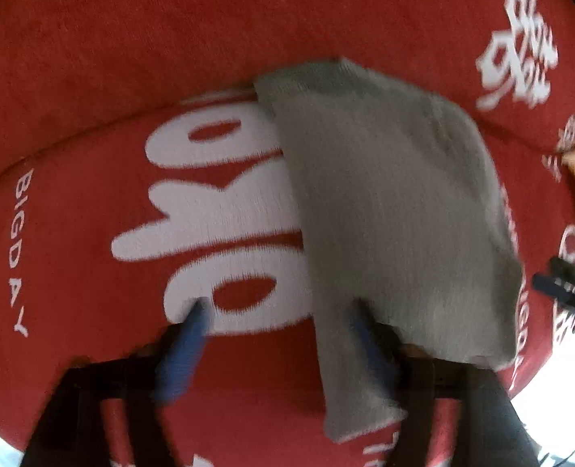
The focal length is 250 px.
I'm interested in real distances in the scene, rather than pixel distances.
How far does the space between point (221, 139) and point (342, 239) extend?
0.13 meters

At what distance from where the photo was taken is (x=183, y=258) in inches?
6.61

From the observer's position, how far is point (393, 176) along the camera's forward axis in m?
0.20

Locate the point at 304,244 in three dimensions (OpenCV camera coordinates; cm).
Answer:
(1.2, 0.8, 17.8)

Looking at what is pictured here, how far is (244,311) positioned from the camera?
0.535 feet

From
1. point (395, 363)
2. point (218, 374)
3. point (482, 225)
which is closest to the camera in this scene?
point (395, 363)

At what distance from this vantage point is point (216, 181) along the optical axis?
18.5 cm

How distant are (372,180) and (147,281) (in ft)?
0.65

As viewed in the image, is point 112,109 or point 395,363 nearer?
point 395,363

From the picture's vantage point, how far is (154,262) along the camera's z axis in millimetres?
166

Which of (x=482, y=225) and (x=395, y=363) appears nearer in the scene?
(x=395, y=363)

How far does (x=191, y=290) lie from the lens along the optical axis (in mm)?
163

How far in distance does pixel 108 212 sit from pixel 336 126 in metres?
0.21

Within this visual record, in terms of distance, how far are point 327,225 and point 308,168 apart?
51mm

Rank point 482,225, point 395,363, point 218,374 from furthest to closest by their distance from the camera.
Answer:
point 482,225 > point 218,374 > point 395,363

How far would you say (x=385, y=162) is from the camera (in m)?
0.21

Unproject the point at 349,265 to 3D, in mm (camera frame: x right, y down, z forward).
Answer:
(47, 24, 184)

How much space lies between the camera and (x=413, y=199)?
0.20 metres

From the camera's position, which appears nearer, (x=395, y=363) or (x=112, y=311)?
(x=395, y=363)

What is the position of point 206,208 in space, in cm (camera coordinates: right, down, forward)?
(-6.0, -1.9, 17.8)

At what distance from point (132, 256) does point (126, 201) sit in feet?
0.15

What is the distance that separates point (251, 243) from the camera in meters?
0.17

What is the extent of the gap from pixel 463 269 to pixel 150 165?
0.29 m
